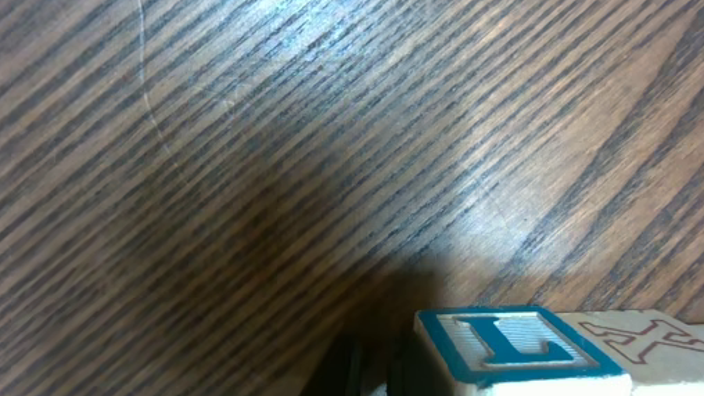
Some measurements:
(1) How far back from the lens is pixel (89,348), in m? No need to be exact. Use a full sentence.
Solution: Looking through the camera, pixel (89,348) is about 0.09 metres away.
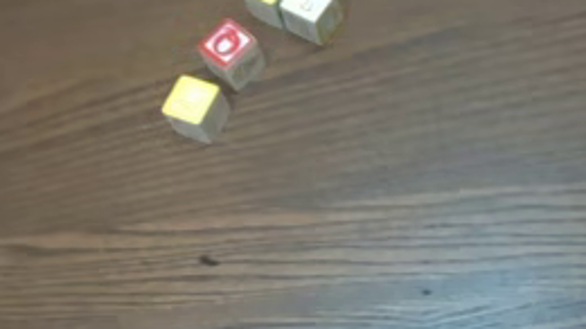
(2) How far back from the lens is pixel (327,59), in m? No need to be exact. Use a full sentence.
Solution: Looking through the camera, pixel (327,59) is about 0.50 metres away.
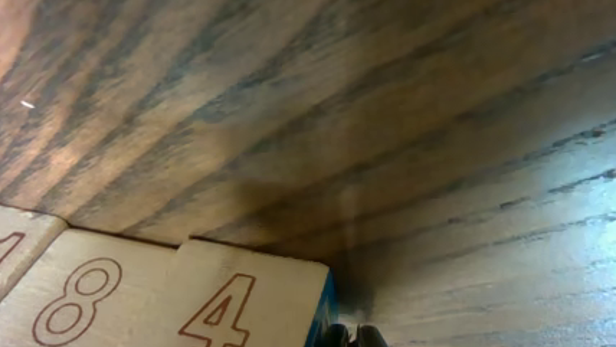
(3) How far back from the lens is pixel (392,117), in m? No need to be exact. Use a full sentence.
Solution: Looking through the camera, pixel (392,117) is about 0.06 metres away.
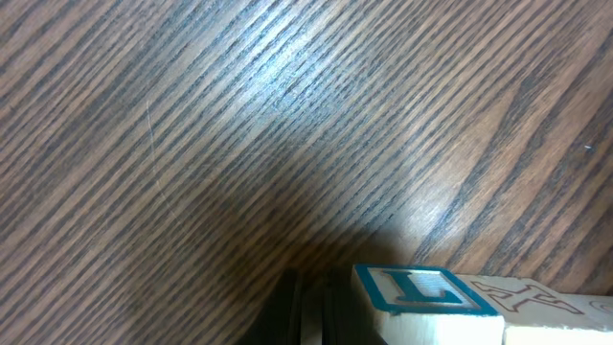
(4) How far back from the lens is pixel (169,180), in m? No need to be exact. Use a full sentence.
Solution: Looking through the camera, pixel (169,180) is about 0.09 metres away.
